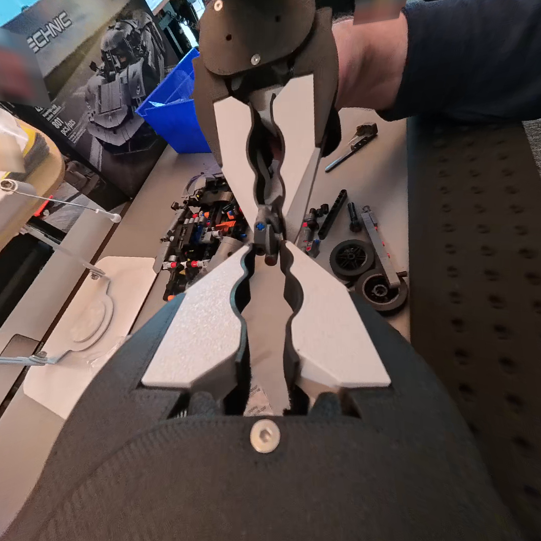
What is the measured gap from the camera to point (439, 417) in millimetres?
56

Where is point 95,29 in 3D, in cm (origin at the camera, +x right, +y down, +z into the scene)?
(-31.2, -43.0, 42.2)

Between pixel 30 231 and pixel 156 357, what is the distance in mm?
309

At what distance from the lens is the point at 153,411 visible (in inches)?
2.22

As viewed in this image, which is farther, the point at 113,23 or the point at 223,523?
the point at 113,23

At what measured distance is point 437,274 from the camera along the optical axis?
0.19 metres

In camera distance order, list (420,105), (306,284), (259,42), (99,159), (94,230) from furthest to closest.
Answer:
(94,230) > (99,159) > (420,105) > (259,42) > (306,284)

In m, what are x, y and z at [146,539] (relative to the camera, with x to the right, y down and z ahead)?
(-0.019, 0.042, 0.037)

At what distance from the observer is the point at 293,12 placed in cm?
13.3

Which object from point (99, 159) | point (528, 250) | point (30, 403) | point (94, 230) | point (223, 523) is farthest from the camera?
point (94, 230)

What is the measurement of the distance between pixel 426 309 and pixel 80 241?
0.62 meters

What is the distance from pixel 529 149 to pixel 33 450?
61.7 cm

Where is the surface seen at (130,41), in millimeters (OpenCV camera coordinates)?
(-284, -461, 478)

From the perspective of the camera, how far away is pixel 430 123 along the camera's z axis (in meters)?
0.28

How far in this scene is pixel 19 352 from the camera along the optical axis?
39.1 cm

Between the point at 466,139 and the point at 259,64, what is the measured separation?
0.23 m

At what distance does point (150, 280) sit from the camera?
1.149ft

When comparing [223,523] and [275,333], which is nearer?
[223,523]

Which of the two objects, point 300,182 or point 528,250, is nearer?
point 300,182

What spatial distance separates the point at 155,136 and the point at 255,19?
50.5 centimetres

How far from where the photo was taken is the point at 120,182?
480 mm

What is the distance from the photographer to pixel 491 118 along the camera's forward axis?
24.5 cm

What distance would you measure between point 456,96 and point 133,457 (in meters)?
0.35
